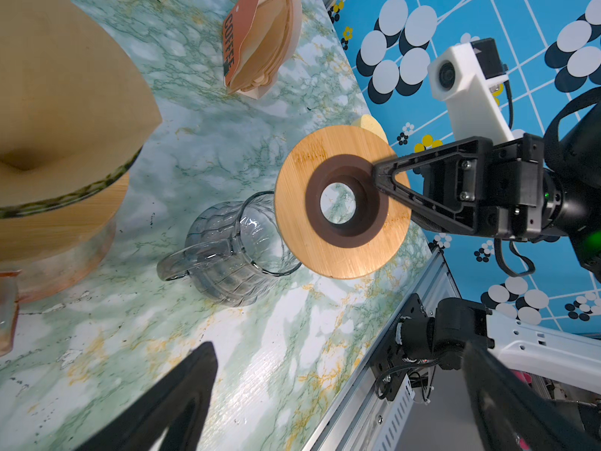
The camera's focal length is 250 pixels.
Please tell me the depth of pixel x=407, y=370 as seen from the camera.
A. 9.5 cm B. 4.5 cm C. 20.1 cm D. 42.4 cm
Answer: D
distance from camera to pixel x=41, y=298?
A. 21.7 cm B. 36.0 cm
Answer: A
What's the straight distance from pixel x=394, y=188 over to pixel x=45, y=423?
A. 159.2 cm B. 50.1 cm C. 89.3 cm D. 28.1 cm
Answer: D
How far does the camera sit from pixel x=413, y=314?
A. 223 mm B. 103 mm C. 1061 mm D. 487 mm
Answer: D
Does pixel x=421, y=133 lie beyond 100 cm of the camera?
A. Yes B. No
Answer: B
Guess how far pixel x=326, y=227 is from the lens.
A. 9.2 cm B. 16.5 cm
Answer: B
